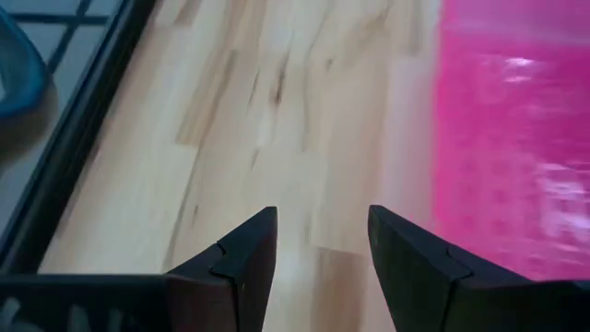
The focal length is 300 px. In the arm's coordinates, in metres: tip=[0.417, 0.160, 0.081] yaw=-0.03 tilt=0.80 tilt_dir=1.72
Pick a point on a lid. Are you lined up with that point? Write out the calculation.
Lid: at (516, 137)
Going straight down, the gripper lands at: (337, 255)
Gap right in the image ≈ 0.117 m
Gap up in the image ≈ 0.068 m
Image right, in the arm's axes = (cos(yaw), sin(yaw)) = (cos(-0.03), sin(-0.03)) = (1.000, -0.030)
Image up, in the arm's axes = (-sin(yaw), cos(yaw)) = (0.030, 1.000)
Move = gap right · image right + gap up · image up = 0.117 · (1.000, -0.030) + 0.068 · (0.030, 1.000) = (0.119, 0.064) m
New position = tip + move = (0.417, 0.160) + (0.119, 0.064) = (0.536, 0.224) m
Length of the move = √(0.119² + 0.064²) = 0.135 m
Lined up (within 0.02 m)? 0.135 ≥ 0.02, so no
